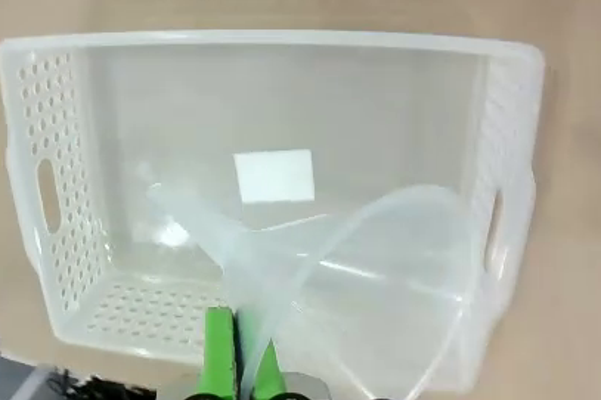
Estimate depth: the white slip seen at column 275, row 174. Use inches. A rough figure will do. 14 inches from the camera.
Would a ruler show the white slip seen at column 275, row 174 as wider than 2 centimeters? yes
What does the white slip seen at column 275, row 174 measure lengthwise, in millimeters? I make the white slip seen at column 275, row 174 about 50 millimeters.
